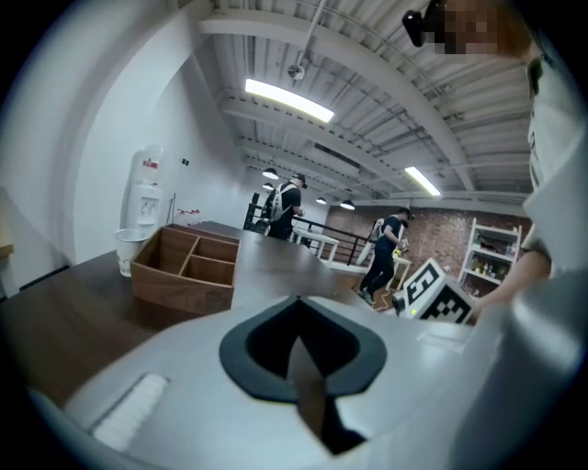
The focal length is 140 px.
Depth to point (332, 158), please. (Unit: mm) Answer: 3156
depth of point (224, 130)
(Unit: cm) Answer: 265.8
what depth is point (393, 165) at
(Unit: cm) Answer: 287.5
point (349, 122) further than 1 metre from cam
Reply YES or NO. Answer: YES.
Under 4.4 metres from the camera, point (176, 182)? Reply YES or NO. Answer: YES.
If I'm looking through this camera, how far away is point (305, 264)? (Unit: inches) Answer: 25.5
